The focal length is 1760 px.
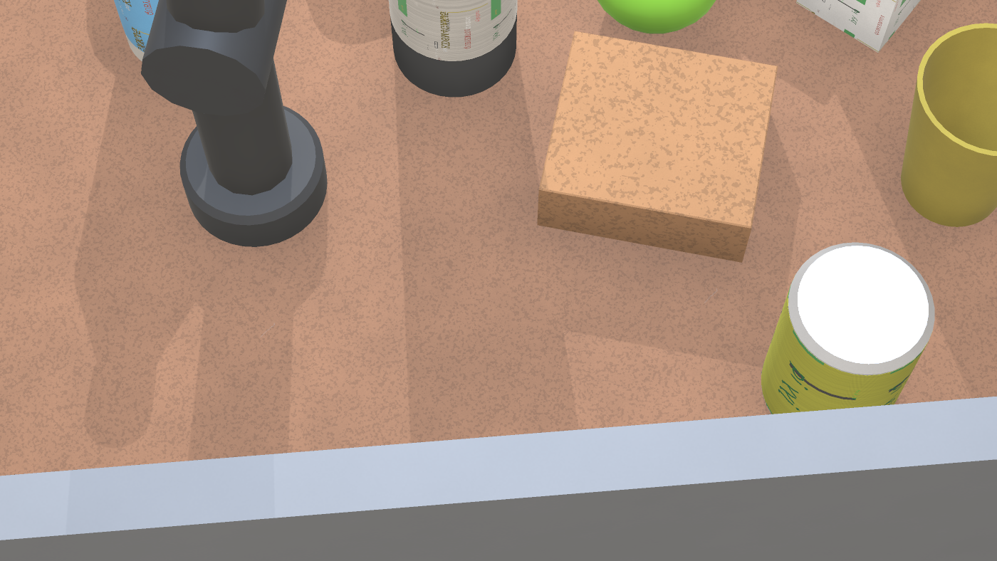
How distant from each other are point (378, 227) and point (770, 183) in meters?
0.234

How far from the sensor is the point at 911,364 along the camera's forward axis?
0.886 meters

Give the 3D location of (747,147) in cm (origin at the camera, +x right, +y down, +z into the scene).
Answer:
(14.2, -7.6, 100.4)

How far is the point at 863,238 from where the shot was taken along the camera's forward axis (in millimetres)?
1028

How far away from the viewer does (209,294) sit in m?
1.012

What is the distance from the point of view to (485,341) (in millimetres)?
999

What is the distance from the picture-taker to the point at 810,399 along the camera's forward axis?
921 mm

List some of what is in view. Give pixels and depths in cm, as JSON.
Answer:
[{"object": "box", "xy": [657, 147], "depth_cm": 100.4}]

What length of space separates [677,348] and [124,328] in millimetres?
315

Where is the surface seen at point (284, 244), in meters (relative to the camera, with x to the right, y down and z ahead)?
(-0.125, -0.021, 1.026)

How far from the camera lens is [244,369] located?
3.252ft

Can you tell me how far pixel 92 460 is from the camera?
0.967 metres

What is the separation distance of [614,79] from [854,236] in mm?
167

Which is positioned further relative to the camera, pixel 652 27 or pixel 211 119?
pixel 652 27

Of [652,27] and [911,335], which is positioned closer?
[911,335]

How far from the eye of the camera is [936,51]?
96.7 cm

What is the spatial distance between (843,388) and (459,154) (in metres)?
0.285

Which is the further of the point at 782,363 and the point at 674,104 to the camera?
the point at 674,104
